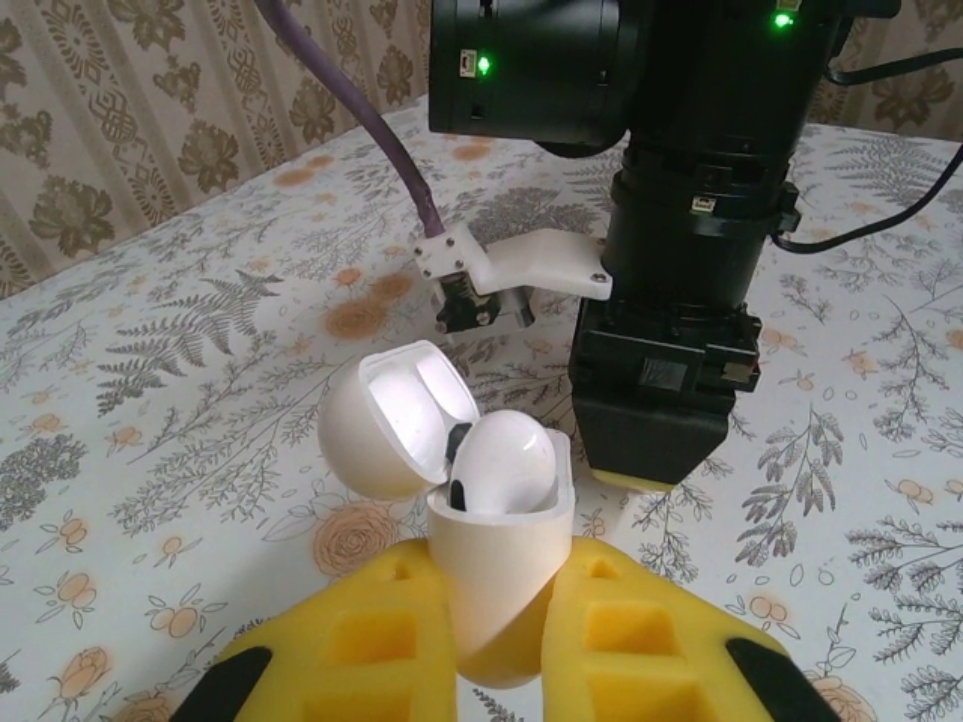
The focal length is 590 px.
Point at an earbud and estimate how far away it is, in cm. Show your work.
Pixel: (503, 470)
Opposite edges: (453, 462), (555, 462)
Size in the image = 555 - 453 = 102 px
Physical size ≈ 1.5 cm
Distance from the camera = focal length · physical size / size in the image = 590 · 1.5 / 102 = 8.7 cm
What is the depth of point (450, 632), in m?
0.07
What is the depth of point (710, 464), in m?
0.29
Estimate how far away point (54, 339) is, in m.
0.41
